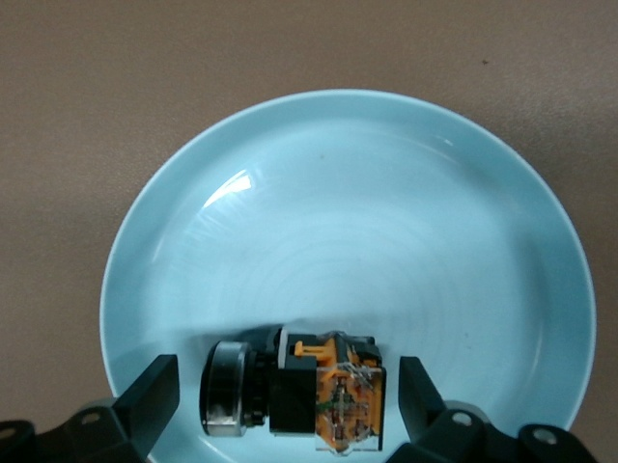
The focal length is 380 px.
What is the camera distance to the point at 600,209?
0.490 feet

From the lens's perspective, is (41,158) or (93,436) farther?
(41,158)

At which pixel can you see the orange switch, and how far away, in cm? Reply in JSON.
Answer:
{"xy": [328, 395], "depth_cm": 13.4}

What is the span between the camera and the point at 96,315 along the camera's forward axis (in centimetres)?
16.7

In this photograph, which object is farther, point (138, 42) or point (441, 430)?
point (138, 42)

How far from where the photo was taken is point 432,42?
0.142m

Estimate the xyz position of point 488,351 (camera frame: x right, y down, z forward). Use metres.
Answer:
(0.073, 0.048, 0.155)

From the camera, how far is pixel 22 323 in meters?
0.169

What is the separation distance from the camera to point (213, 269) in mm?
155

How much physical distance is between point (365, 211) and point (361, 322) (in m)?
0.047

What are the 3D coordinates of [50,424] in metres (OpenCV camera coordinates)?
(-0.125, 0.091, 0.178)

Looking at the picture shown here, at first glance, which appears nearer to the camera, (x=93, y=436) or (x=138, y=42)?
(x=93, y=436)

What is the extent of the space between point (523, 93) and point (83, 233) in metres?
0.189

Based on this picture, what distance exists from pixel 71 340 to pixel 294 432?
0.112 metres

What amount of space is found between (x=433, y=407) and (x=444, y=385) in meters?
0.047

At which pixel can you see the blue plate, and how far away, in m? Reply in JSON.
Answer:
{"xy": [386, 222], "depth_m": 0.148}

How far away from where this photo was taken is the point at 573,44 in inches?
5.49

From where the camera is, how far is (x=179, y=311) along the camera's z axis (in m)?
0.158

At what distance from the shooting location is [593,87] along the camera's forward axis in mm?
142
